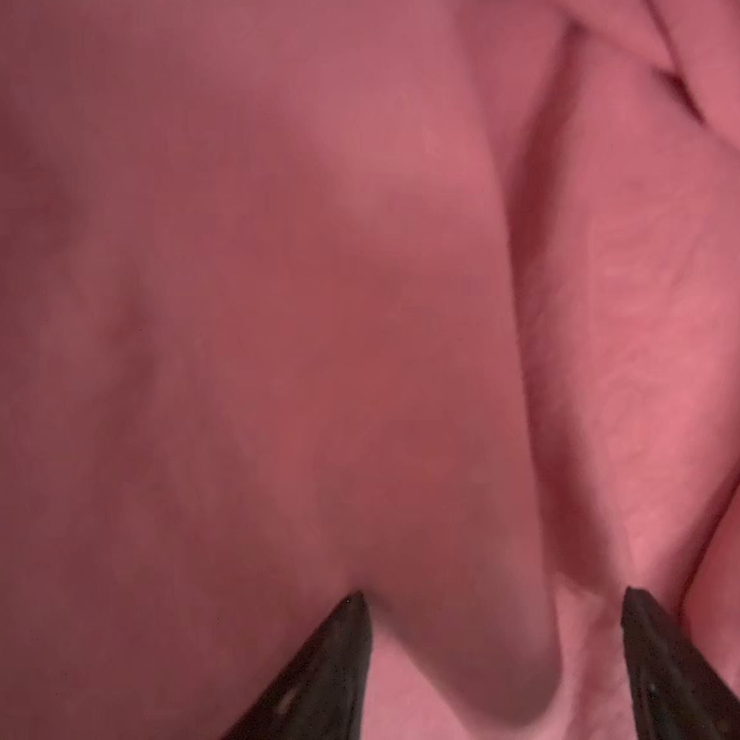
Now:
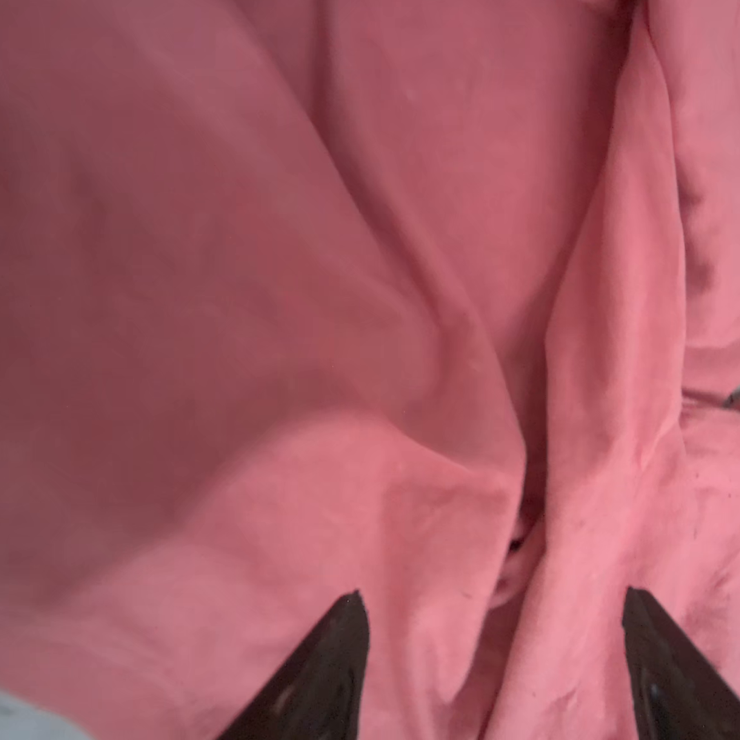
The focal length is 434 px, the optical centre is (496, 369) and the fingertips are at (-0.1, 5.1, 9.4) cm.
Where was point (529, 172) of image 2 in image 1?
[708, 393]
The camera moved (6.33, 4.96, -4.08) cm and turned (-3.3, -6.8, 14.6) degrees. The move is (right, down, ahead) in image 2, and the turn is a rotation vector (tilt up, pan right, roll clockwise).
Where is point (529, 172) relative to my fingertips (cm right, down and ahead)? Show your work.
In image 1: (708, 393)
Lens distortion: small
With the camera's turn undone = (708, 393) rotated by (3.3, 6.8, -14.6) degrees = (772, 304)
Parallax in x = 772 - 529 = 243 px
Pixels from centre = 772 - 496 = 276 px
Depth = (focal length * move right - pixels from centre * move ahead) / parallax = (434 * 6.33 - 276 * (-4.08)) / 243 = (2747.22 - (-1126.08)) / 243 = 3873.3 / 243 = 15.9 cm
Right of the camera: about 1.2 cm
Down from the camera: about -6.8 cm
From the fingertips = (right, down, depth) - fingertips = (1.2, -6.8, 15.9) - (-0.1, 5.1, 9.4) = (1.3, -11.9, 6.5) cm
Is that point where the fingertips would close? no
